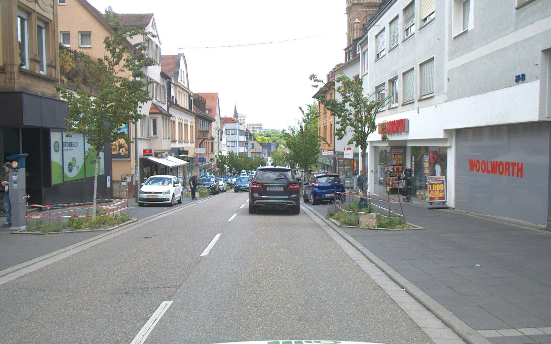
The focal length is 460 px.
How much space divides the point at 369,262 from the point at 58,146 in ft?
49.7

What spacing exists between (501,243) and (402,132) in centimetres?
1331

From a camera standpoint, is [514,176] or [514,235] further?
[514,176]

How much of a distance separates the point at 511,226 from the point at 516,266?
4771mm

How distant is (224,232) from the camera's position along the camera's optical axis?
1161 centimetres

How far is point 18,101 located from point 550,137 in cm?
1532

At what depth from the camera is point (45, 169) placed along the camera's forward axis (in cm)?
1807

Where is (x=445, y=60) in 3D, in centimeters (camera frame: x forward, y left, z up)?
(1697, -605, 382)

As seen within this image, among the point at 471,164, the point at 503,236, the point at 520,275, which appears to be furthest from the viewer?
the point at 471,164

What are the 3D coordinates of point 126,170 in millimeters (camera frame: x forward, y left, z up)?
(32329, 10691, -109)

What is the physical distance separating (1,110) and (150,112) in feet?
68.2

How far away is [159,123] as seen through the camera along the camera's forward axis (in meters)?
35.4

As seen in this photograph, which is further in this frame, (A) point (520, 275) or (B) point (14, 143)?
(B) point (14, 143)

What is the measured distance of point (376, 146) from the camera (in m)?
29.2

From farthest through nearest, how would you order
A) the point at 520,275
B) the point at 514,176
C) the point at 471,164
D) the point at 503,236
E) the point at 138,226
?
the point at 471,164, the point at 138,226, the point at 514,176, the point at 503,236, the point at 520,275

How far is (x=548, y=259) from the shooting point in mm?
7606

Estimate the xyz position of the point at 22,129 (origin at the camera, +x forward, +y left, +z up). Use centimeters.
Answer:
(1772, 985, 146)

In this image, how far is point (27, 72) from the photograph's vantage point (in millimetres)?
15141

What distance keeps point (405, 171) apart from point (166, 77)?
83.8ft

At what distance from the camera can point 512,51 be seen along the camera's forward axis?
12.4m

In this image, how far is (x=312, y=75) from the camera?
14871 millimetres

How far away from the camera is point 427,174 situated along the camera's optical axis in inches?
785

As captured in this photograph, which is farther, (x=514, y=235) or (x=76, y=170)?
(x=76, y=170)
